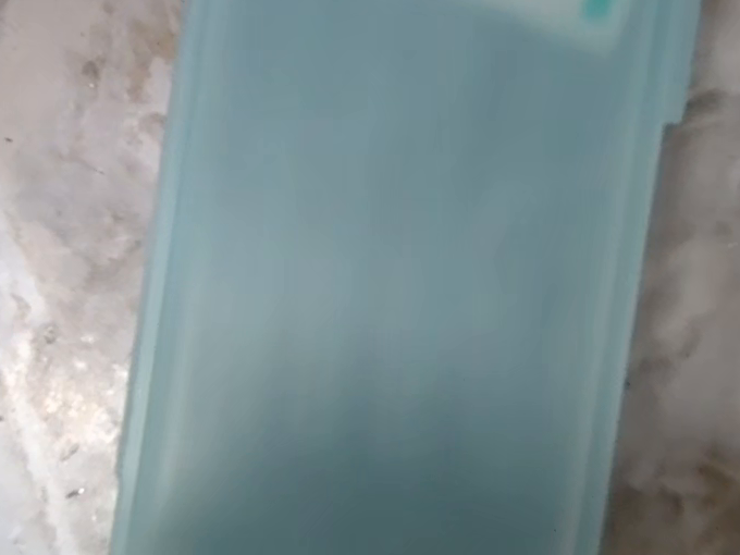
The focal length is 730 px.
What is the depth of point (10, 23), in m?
0.133
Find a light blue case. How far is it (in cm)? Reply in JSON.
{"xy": [377, 275], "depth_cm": 11.2}
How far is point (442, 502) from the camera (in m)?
0.111
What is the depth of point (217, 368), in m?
0.113
